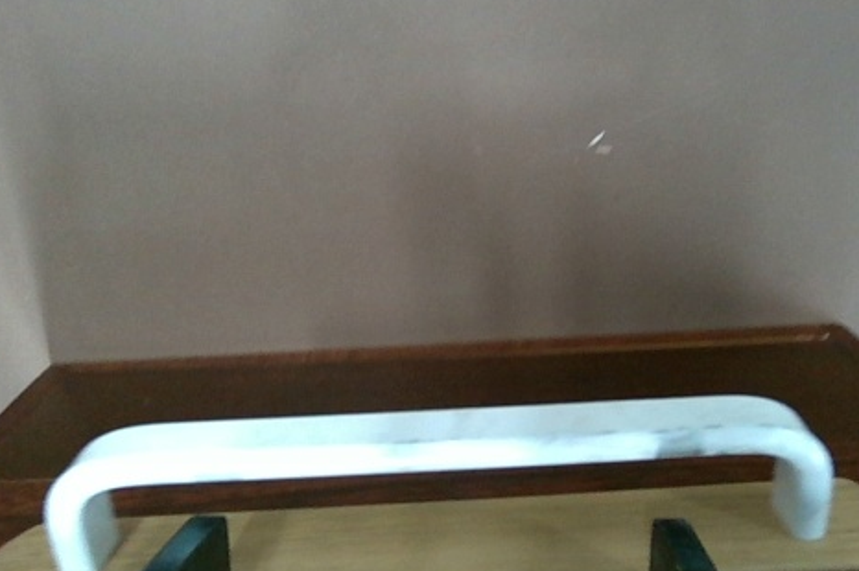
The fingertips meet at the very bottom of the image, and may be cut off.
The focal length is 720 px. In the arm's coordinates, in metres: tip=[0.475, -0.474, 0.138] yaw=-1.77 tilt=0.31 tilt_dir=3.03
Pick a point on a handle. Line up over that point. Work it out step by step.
Handle: pixel (443, 450)
Going straight down, the gripper lands at: (438, 559)
Gap right in the image ≈ 0.003 m
Gap up in the image ≈ 0.037 m
Image right, in the arm's axes = (cos(yaw), sin(yaw)) = (cos(-1.77), sin(-1.77)) = (-0.198, -0.980)
Image up, in the arm's axes = (-sin(yaw), cos(yaw)) = (0.980, -0.198)
Move = gap right × image right + gap up × image up = 0.003 × (-0.198, -0.980) + 0.037 × (0.980, -0.198) = (0.036, -0.010) m
Goal = tip + move = (0.475, -0.474) + (0.036, -0.010) = (0.511, -0.484) m
Distance to move = √(0.036² + (-0.010)²) = 0.037 m
Lined up to begin with (within 0.02 m)? 0.037 ≥ 0.02, so no
